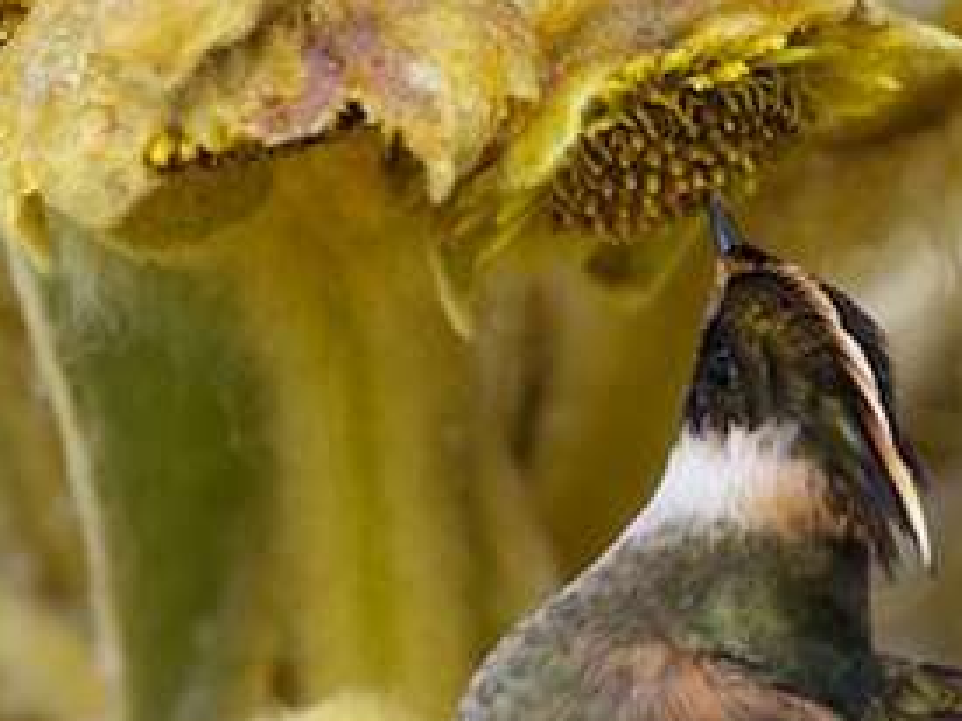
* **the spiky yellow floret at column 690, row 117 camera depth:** 43.1cm
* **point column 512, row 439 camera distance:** 49.1cm
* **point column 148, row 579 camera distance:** 47.8cm
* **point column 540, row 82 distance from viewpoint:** 42.5cm
